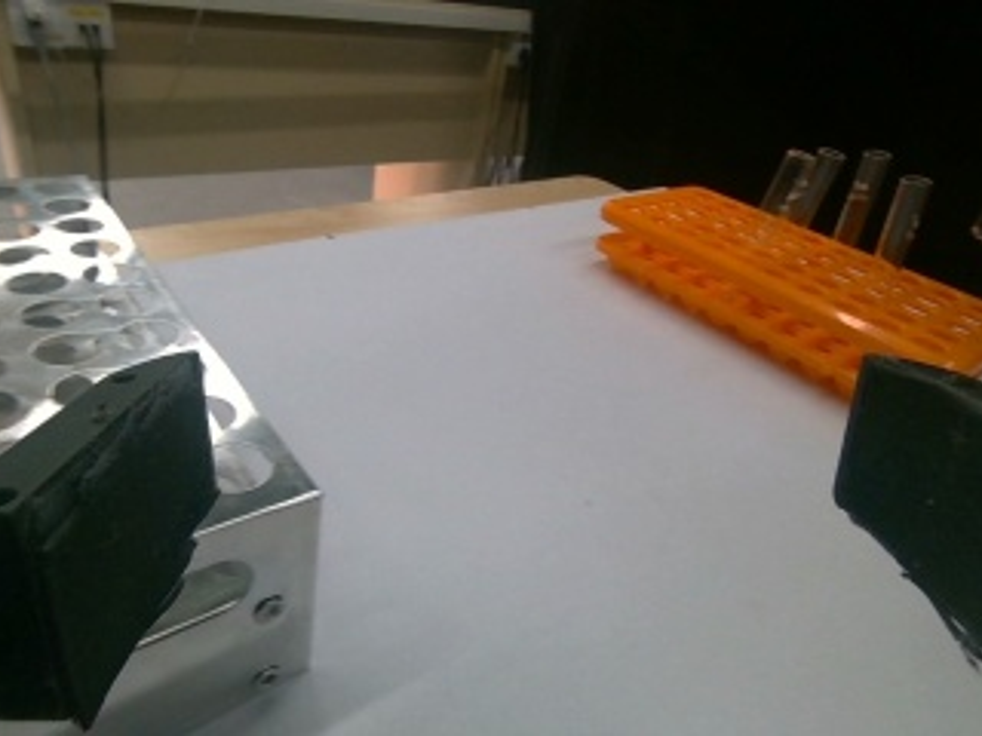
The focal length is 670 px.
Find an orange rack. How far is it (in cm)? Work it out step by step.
Pixel: (814, 299)
Opposite edges: (624, 231), (976, 373)
Span in pixels = √((976 − 624)² + (373 − 231)²) = 380 px
Actual span ≈ 21.7 cm
Distance from the camera = focal length × actual span ÷ span in pixels = 670 × 21.7 ÷ 380 = 38.3 cm
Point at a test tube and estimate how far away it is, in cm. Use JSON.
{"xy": [912, 188], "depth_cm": 36.2}
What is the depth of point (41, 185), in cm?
29.8
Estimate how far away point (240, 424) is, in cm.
18.1
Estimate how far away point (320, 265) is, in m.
0.432
